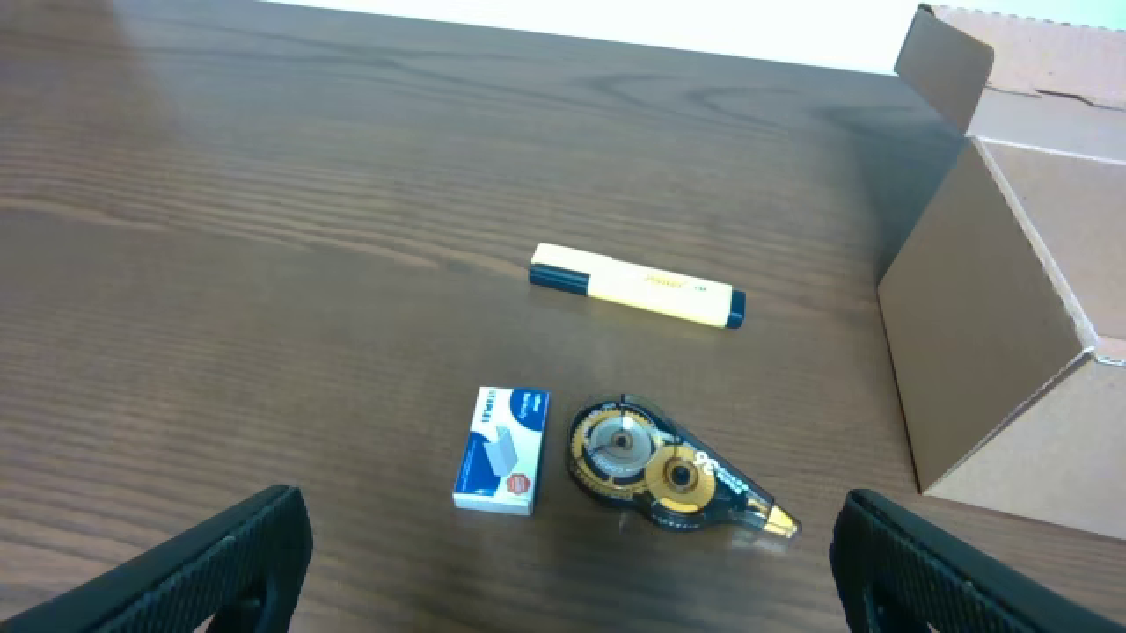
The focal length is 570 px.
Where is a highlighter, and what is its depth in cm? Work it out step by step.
Position in the image: (576, 271)
Edge pixels: (533, 261), (743, 310)
Span in pixels = sqrt((743 - 533)**2 + (310 - 261)**2) = 216 px
Actual span ~ 11.5 cm
Distance = focal length * actual span / span in pixels = 570 * 11.5 / 216 = 30.3 cm
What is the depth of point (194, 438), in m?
0.24
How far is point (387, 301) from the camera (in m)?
0.30
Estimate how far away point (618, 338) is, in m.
0.29
